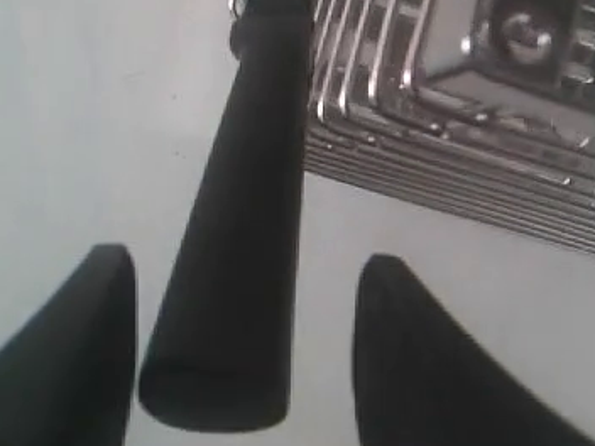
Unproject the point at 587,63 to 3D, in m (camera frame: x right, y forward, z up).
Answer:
(0.117, 0.339, 0.065)

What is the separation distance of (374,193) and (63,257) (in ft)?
0.373

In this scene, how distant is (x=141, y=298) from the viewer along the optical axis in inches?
4.14

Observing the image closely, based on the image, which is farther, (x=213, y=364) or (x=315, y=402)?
(x=315, y=402)

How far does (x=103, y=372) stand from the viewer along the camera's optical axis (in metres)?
0.091

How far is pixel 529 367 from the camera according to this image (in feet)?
1.071

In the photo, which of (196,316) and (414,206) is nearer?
(196,316)

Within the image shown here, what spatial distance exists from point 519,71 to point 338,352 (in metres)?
0.218

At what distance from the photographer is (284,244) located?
10.1 centimetres

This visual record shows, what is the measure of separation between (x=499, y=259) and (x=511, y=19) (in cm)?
23.4

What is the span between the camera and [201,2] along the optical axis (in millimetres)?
296

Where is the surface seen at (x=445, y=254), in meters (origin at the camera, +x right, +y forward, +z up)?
(0.055, 0.319, -0.011)

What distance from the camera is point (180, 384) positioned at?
0.281 ft

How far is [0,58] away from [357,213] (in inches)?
5.44

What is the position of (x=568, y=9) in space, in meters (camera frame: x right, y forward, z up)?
(0.033, 0.100, 0.026)

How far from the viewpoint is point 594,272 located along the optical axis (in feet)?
1.099

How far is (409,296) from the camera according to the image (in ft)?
0.341

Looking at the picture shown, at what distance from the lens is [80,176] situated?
0.285 meters

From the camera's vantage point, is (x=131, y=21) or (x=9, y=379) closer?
(x=9, y=379)

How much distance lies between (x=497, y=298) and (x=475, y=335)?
0.775 ft
